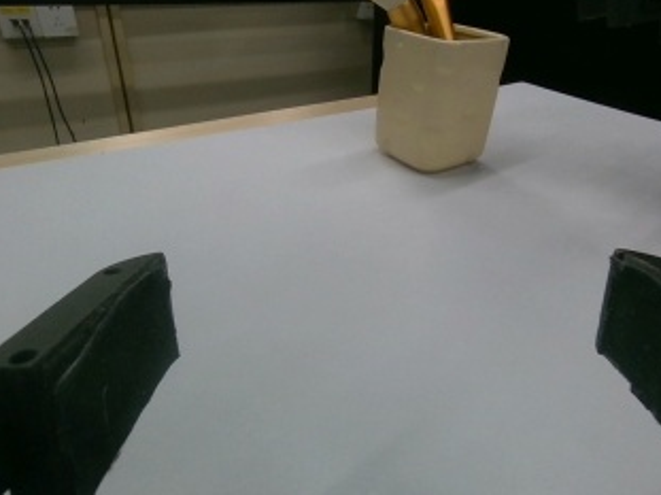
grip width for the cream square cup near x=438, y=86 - 9.6 centimeters
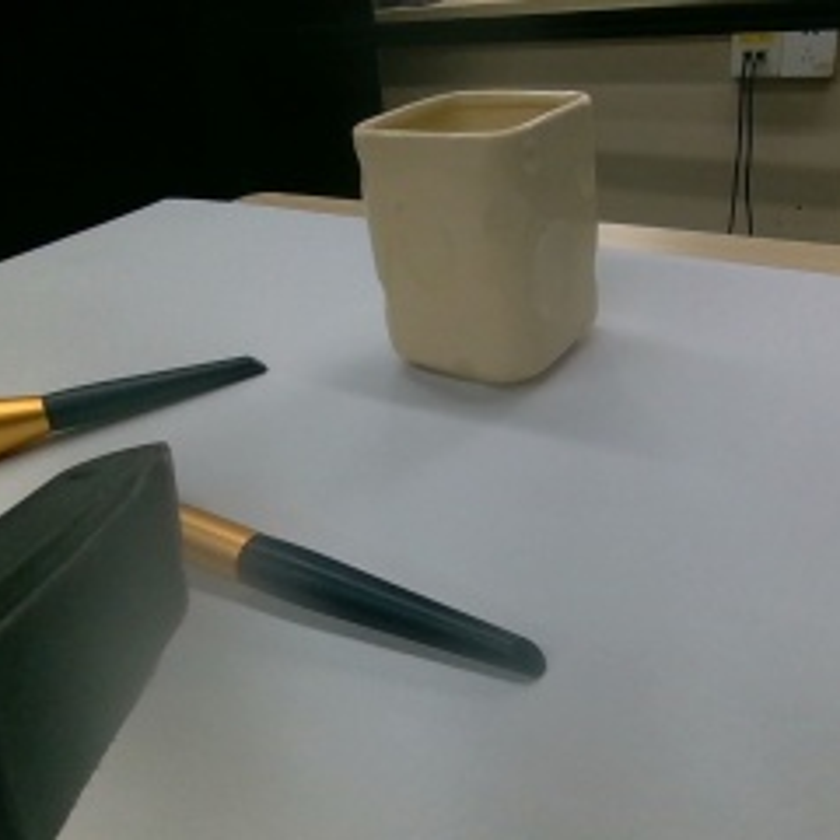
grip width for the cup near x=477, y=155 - 9.7 centimeters
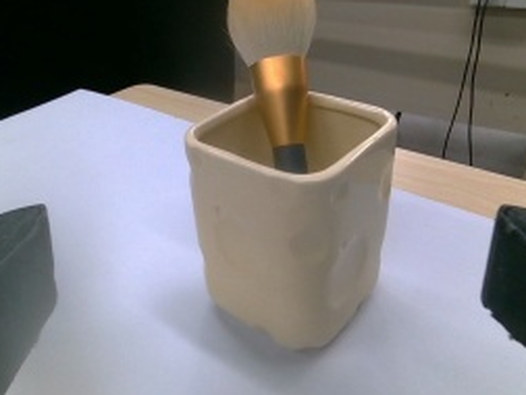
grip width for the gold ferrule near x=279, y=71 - 2.5 centimeters
